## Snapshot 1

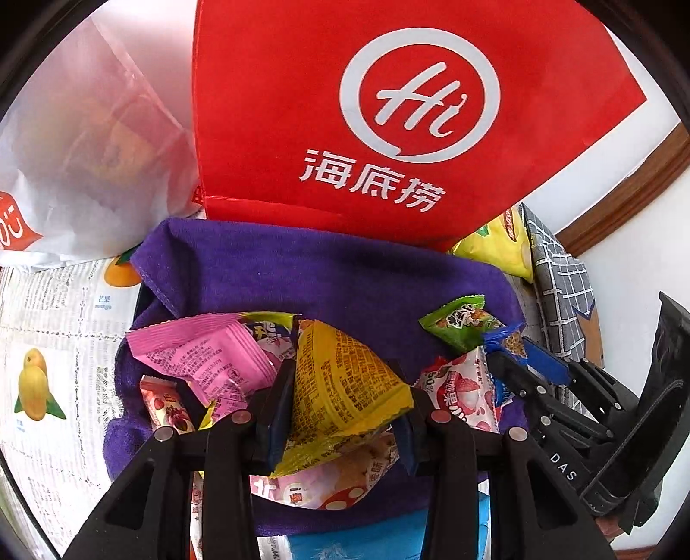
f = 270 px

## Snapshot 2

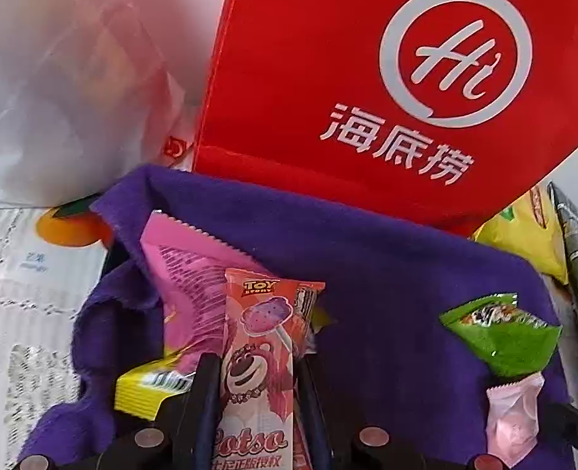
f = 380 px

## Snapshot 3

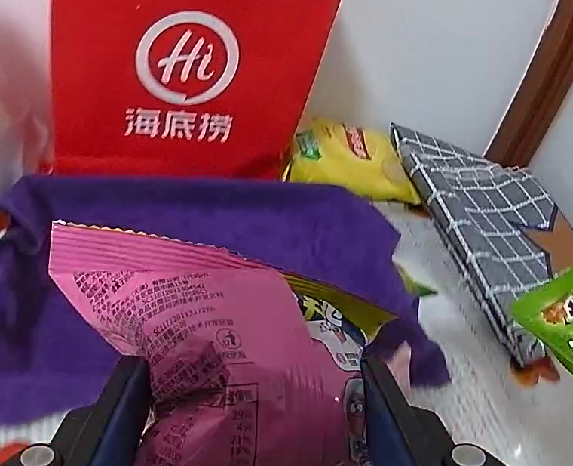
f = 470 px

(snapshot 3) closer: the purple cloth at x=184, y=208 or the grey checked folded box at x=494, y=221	the purple cloth
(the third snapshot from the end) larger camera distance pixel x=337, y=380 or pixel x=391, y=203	pixel x=391, y=203
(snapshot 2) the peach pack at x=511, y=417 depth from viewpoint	20.2 centimeters
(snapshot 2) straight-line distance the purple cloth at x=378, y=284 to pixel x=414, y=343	4.8 centimeters
